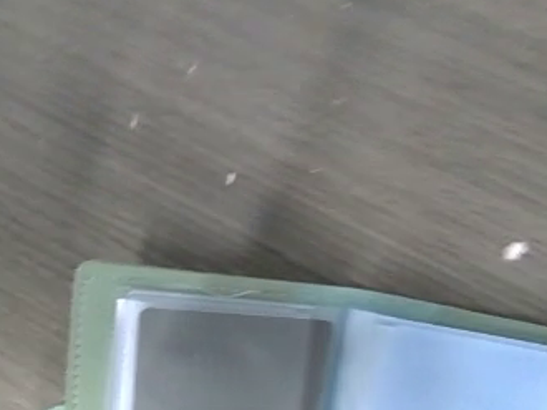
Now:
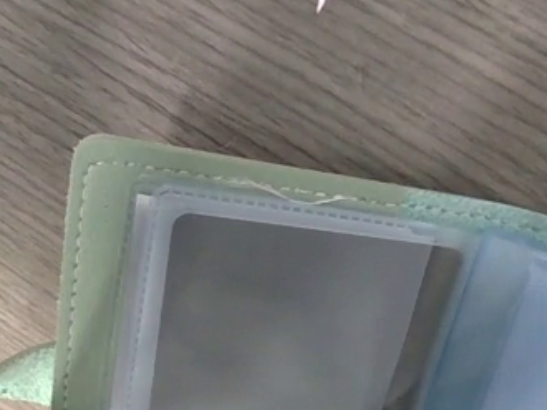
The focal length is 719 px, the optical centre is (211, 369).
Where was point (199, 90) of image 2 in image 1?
[156, 234]
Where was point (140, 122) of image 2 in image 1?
[116, 256]
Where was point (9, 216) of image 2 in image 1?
[22, 326]
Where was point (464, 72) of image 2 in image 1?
[322, 218]
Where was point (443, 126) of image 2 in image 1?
[313, 252]
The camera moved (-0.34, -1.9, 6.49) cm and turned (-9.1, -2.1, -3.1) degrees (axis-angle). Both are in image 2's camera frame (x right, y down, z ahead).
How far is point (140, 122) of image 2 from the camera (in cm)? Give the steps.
In image 1: (116, 256)
Lens distortion: small
Corrected for the turn = (116, 256) rotated by (9.1, 2.1, 3.1) degrees = (149, 131)
Shift in x = 149 - 140 = 9 px, too small to triangulate
Depth by eye ≈ 15.6 cm
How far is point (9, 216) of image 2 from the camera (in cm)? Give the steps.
In image 1: (22, 326)
Lens distortion: small
Corrected for the turn = (22, 326) rotated by (9.1, 2.1, 3.1) degrees = (52, 201)
Shift in x = 52 - 9 = 43 px
Pixels from centre = 52 - 211 = -159 px
Depth = (focal length × move right - pixels from centre × move ahead) / shift = (719 × (-0.34) - (-159) × 6.49) / 43 = (-244.46 - (-1031.91)) / 43 = 787.45 / 43 = 18.3 cm
